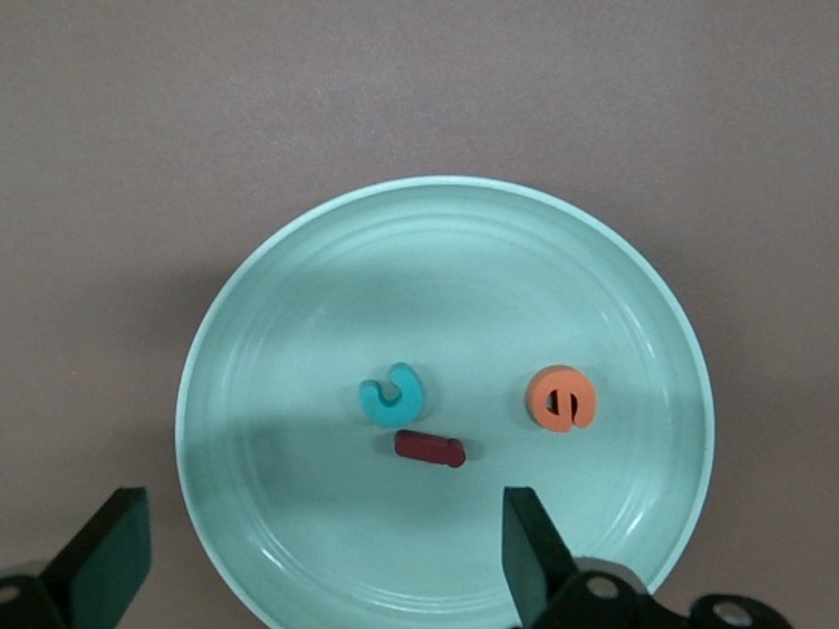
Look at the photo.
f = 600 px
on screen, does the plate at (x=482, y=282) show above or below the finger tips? Above.
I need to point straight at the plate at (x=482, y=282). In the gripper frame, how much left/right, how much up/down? Right 5.6 cm, then up 5.2 cm.
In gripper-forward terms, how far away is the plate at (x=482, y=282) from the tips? Approx. 7.5 cm.
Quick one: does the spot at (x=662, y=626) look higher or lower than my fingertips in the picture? Lower.
